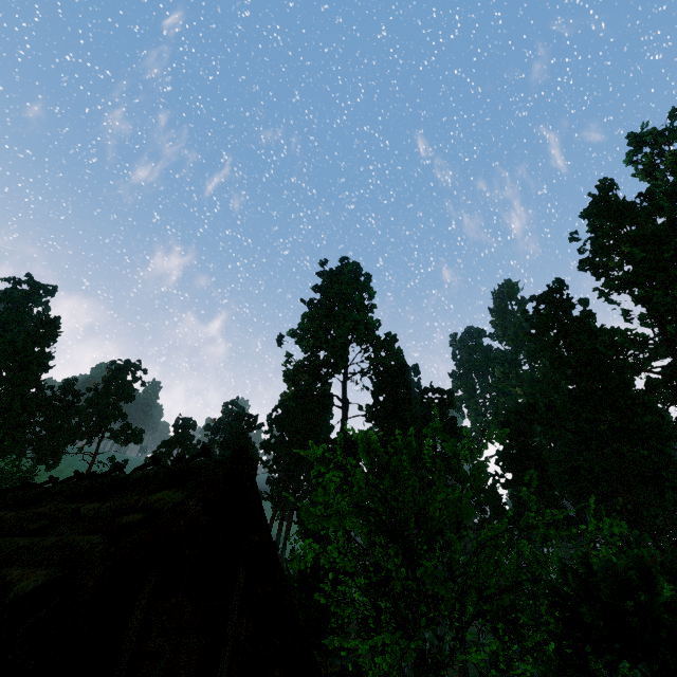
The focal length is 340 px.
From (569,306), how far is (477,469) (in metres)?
39.8

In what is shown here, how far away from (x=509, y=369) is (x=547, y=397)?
8.58 metres

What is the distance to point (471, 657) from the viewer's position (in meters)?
5.81

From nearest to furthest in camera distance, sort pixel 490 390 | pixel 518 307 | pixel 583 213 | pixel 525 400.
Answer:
1. pixel 583 213
2. pixel 525 400
3. pixel 490 390
4. pixel 518 307

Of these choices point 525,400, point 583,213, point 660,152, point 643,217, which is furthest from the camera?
point 525,400

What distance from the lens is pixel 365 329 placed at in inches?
1998

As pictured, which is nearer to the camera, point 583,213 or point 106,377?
point 583,213

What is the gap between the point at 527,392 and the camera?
63000 mm

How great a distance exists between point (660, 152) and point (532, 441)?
136 feet

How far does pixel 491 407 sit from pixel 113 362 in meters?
76.0

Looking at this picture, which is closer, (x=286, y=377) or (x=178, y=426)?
(x=286, y=377)

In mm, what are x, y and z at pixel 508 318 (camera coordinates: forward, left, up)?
(75062, -37649, 4340)

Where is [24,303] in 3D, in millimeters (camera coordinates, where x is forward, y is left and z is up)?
(59875, 55478, 6268)

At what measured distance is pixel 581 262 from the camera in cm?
3731

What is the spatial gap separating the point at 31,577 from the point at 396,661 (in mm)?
5246

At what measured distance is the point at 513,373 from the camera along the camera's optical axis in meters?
68.3

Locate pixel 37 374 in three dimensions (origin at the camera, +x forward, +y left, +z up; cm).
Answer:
(5116, 4548, -552)

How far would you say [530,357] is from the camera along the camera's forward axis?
71.5 m

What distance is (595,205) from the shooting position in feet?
127

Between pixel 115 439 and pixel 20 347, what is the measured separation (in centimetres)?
1915

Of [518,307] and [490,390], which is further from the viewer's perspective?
[518,307]

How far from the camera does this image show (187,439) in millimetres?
57094

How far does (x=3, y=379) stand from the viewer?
159 feet
